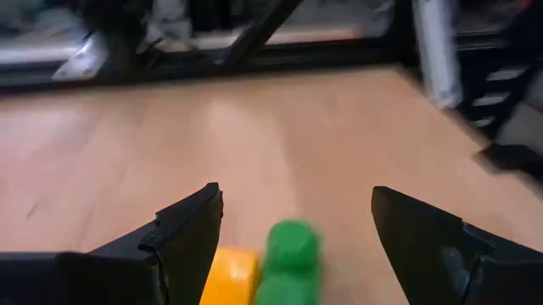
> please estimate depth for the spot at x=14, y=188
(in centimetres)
~22.7 cm
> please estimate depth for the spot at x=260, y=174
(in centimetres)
~23.1 cm
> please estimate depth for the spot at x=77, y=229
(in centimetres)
~19.5 cm
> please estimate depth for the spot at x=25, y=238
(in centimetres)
~19.0 cm
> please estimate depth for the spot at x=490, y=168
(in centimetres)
~22.8 cm
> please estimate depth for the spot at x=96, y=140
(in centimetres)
~27.4 cm
